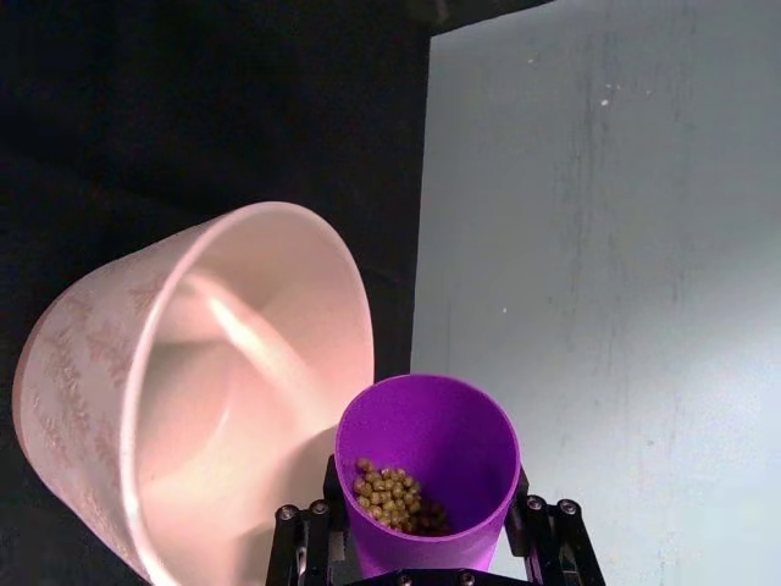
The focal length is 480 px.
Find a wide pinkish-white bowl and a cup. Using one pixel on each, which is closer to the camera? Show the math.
Wide pinkish-white bowl: pixel (186, 383), depth ≈ 20.5 cm
Cup: pixel (432, 426), depth ≈ 16.5 cm
Depths: 16.5 < 20.5
Closer to the camera: cup
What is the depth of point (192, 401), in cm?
21.0
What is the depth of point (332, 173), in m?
0.343
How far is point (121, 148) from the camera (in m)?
0.194
